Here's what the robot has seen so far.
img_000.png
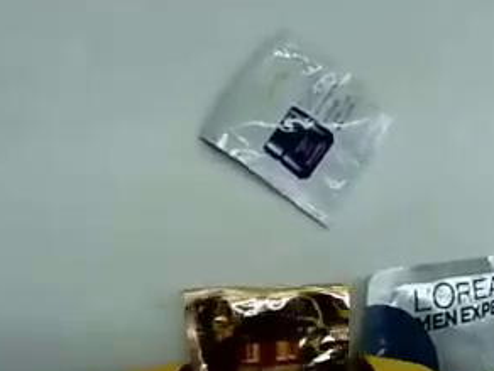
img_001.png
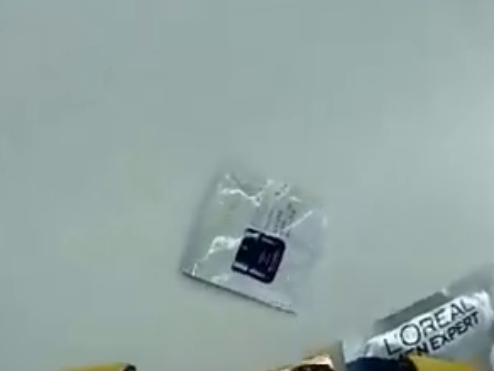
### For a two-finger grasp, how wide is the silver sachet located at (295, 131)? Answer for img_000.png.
6.5 cm

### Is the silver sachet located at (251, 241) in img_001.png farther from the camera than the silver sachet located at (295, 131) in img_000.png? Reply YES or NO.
YES

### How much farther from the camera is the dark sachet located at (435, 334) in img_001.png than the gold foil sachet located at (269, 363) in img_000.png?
4.2 cm

